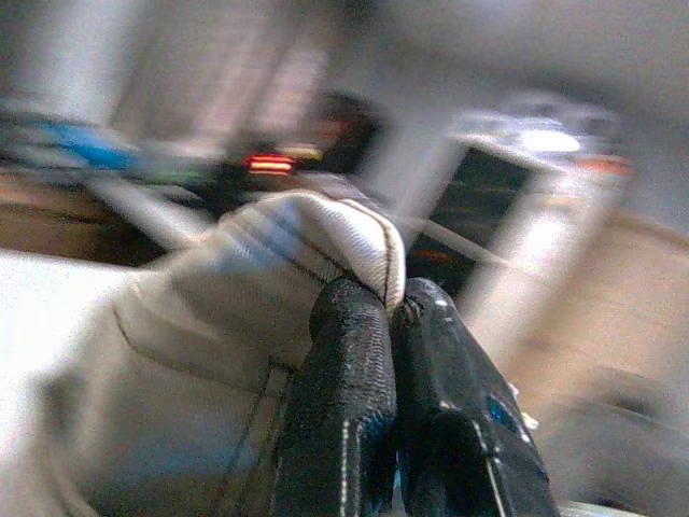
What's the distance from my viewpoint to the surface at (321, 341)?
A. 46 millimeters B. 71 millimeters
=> B
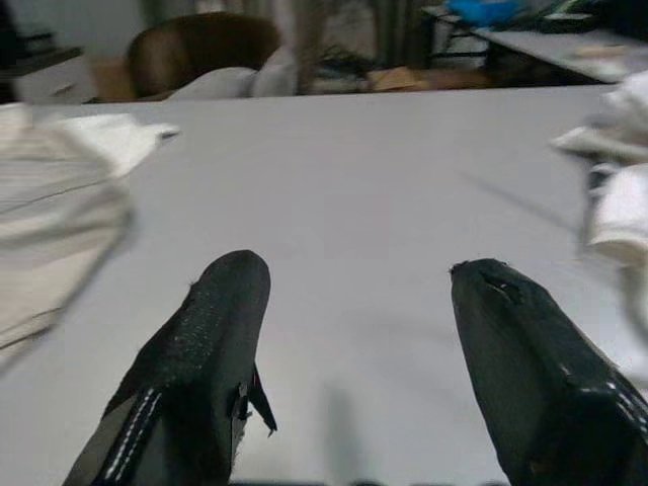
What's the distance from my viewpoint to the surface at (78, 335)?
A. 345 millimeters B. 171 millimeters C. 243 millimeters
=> C
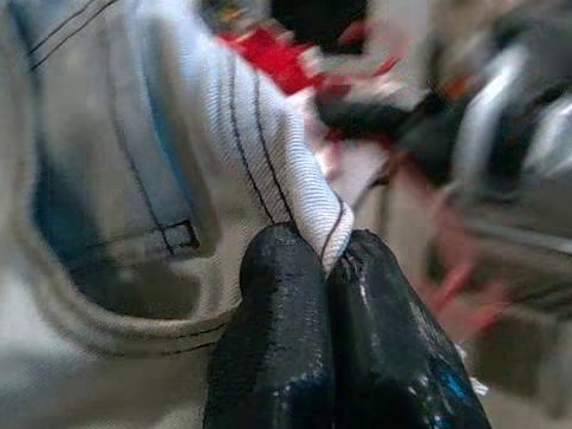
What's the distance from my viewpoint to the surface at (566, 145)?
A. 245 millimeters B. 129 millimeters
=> A
